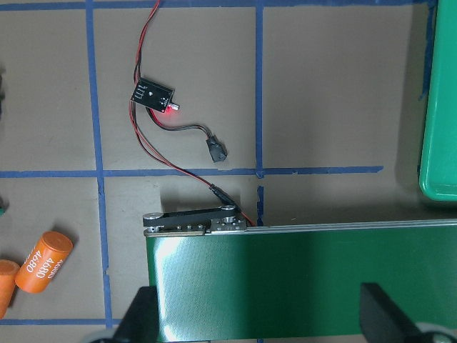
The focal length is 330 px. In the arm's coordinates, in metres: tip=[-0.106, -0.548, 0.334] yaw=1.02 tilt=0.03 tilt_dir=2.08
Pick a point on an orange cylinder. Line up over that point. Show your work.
Orange cylinder: at (53, 248)
Where the gripper would land: (237, 190)
Offset right in the image ≈ -0.264 m
Offset up in the image ≈ -0.072 m
Image right, in the arm's axes = (cos(yaw), sin(yaw)) = (cos(1.02), sin(1.02)) = (0.523, 0.852)
Image up, in the arm's axes = (-sin(yaw), cos(yaw)) = (-0.852, 0.523)
Move = offset right · image right + offset up · image up = -0.264 · (0.523, 0.852) + (-0.072) · (-0.852, 0.523) = (-0.077, -0.263) m
Target = tip + move = (-0.106, -0.548) + (-0.077, -0.263) = (-0.183, -0.811) m
Length of the move = √((-0.077)² + (-0.263)²) = 0.274 m
Lined up before the move (within 0.02 m)? 0.274 ≥ 0.02, so no
